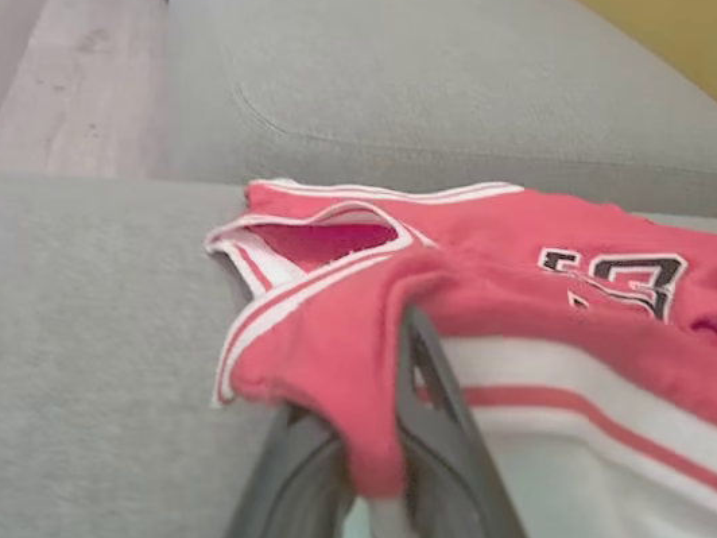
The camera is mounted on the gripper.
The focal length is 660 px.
- How far is the spot at x=658, y=142 from where the picture was taken (m)? Leave out the unit.
= 0.578
- Quick one: depth of the spot at x=457, y=134 (m)? Leave out the unit.
= 0.512
- In this image, is the spot at x=652, y=138 over 0.3 m away from the camera? Answer yes or no.
= Yes.
- From the camera, how far is the spot at x=181, y=459 (m)? Leave out the unit.
= 0.186
- Can you tell how far the spot at x=710, y=167 is from the camera (m)? Leave out the unit.
= 0.595
